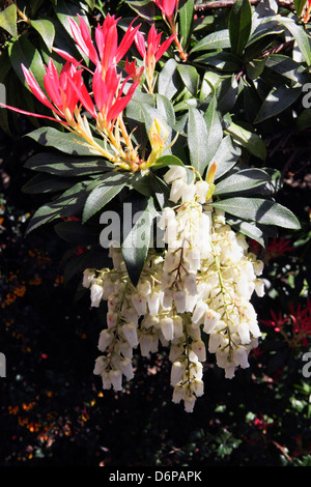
how far away is the spot at (x=173, y=73) from the green leaf @ (x=138, y=237)
[centimetres] 14.3 centimetres
Compute the norm of the vector from the spot at (x=300, y=89) to the pendulous flower chain @ (x=180, y=296). [centimetres] 18.7 centimetres
Is the green leaf @ (x=138, y=237) out past 20 centimetres from the camera? yep
Distance from the spot at (x=224, y=333) to the spot at (x=62, y=7)? [centimetres] 26.1 centimetres
How far does the camera sit from the pendulous flower chain @ (x=180, y=296)? [centimetres] 41.4 centimetres
20 centimetres: is the spot at (x=224, y=333) farther than that from the camera? yep
